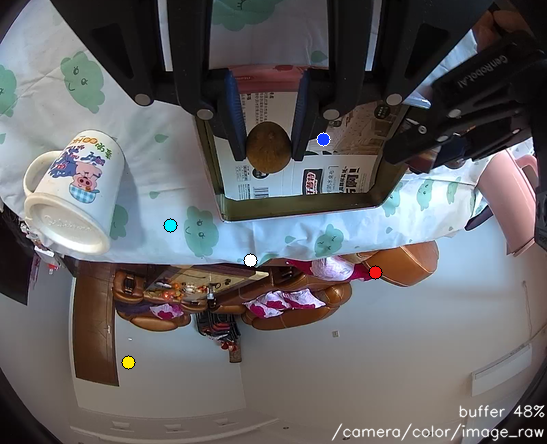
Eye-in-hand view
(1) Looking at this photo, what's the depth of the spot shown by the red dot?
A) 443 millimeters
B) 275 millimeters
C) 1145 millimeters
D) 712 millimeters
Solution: C
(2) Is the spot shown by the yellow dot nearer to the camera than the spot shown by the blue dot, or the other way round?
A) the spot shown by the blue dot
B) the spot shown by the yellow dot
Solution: A
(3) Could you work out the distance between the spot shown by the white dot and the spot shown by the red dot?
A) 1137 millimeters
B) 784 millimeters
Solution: A
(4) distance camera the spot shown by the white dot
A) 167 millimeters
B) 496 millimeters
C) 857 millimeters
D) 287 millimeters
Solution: D
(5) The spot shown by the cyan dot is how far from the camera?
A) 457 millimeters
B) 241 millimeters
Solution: B
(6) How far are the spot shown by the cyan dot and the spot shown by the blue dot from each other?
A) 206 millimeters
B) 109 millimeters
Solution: A
